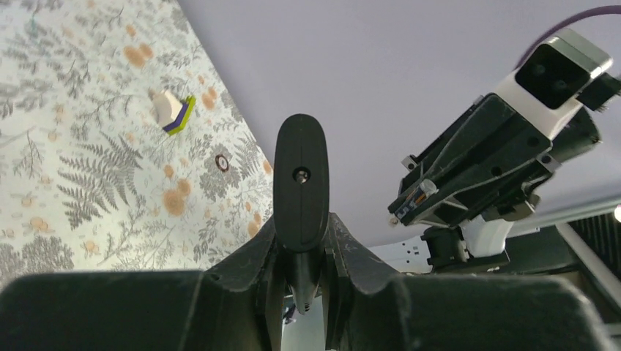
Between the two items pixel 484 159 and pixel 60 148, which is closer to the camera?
pixel 484 159

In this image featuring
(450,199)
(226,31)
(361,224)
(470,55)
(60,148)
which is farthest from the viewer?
(361,224)

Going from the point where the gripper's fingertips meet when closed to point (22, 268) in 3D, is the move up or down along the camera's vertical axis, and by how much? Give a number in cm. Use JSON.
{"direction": "down", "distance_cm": 7.1}

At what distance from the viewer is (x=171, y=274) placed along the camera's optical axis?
3.4 centimetres

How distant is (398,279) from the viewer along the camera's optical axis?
0.109 feet

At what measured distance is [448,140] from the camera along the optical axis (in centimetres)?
26.7

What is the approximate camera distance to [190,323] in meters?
0.034

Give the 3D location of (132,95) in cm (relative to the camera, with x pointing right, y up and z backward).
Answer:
(-29.3, 13.7, -51.1)

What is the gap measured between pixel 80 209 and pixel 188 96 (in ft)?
0.988

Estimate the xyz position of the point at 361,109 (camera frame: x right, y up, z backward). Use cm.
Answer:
(12.4, 17.5, -79.2)

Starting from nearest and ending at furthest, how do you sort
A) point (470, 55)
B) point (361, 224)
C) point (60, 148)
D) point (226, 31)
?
1. point (60, 148)
2. point (470, 55)
3. point (226, 31)
4. point (361, 224)

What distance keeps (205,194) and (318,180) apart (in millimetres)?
551

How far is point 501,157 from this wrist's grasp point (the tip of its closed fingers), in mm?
167

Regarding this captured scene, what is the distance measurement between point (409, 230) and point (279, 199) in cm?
91.1

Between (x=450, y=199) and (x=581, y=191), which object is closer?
(x=450, y=199)

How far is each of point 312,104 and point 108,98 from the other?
0.464 m

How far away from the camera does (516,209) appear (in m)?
0.351

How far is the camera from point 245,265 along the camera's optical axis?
8.2 centimetres

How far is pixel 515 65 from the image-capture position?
0.683m

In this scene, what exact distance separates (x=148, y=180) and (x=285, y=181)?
0.468 metres

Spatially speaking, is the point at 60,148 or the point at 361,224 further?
the point at 361,224

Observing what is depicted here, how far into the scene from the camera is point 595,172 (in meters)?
0.764

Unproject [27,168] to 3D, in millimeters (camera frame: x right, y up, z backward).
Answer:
(-313, 11, -342)

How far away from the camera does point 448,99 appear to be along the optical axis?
0.744m

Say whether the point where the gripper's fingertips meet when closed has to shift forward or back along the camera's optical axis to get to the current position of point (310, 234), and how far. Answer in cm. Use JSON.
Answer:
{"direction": "back", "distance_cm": 6.5}

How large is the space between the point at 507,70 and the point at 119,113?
0.770 meters

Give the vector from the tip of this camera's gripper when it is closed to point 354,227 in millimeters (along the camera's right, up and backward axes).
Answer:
(134, -132, -821)
